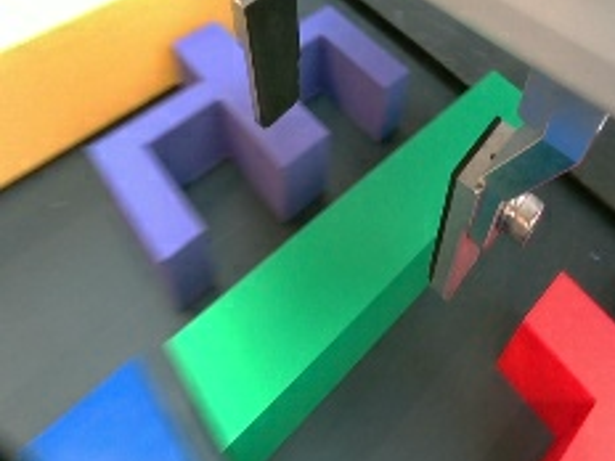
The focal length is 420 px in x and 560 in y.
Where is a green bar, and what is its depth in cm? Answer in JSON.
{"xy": [266, 353], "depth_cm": 14.5}
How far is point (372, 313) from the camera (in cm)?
16.5
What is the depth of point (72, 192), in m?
0.22
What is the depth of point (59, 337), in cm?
18.2
